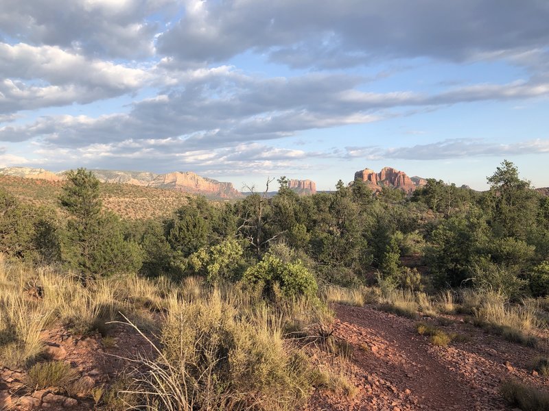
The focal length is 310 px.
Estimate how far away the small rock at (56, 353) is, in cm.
415.2
